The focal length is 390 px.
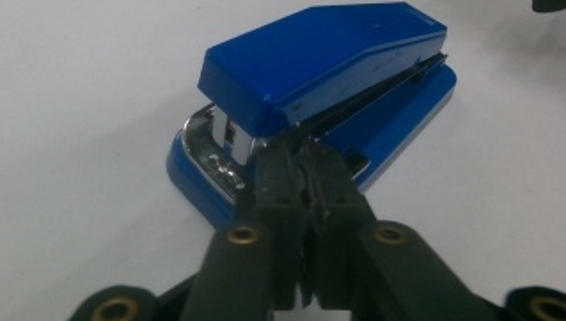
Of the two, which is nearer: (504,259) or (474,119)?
(504,259)

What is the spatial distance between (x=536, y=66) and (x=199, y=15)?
18.9cm

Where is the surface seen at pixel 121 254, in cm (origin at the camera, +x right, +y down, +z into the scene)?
(-4.9, 2.8, 11.3)

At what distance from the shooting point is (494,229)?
0.147 m

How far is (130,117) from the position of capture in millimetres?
146

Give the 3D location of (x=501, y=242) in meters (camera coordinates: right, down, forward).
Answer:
(0.078, 0.029, 0.144)

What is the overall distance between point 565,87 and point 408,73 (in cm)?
11.9

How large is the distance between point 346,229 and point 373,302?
0.014 meters

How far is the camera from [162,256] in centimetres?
11.6

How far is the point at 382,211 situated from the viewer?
14.1 centimetres

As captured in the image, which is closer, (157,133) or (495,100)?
(157,133)

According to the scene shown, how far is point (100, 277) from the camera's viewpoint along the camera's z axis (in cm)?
10.8

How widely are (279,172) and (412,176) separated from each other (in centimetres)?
8.8

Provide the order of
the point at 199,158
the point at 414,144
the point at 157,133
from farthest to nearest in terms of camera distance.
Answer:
the point at 414,144
the point at 157,133
the point at 199,158

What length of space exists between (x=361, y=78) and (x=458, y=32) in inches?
6.43

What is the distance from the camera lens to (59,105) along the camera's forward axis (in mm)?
142

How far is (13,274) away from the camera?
104 mm

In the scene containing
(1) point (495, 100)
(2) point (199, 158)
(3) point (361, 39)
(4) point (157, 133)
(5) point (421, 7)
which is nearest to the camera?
(3) point (361, 39)

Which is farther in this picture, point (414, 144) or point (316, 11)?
point (414, 144)

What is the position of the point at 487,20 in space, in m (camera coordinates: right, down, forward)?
(0.128, -0.088, 0.247)

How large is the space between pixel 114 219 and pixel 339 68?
0.084 metres

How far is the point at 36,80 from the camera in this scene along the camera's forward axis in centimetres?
14.8

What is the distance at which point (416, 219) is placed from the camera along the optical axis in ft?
0.468
